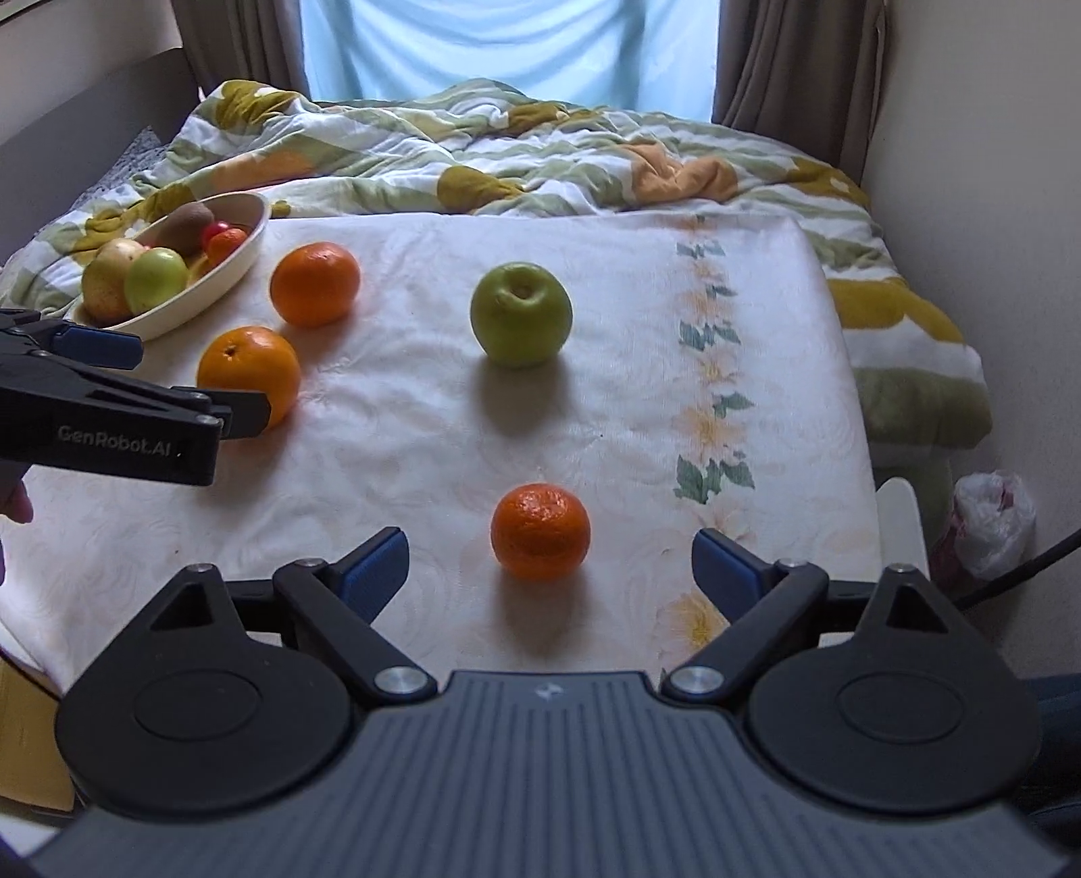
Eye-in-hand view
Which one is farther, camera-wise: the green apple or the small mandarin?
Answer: Out of the green apple and the small mandarin, the one further from the camera is the green apple.
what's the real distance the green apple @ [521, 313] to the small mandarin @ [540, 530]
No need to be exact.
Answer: In the real scene, the green apple and the small mandarin are separated by 0.10 m, point to point.
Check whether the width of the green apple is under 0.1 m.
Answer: yes
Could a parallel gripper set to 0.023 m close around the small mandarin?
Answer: no
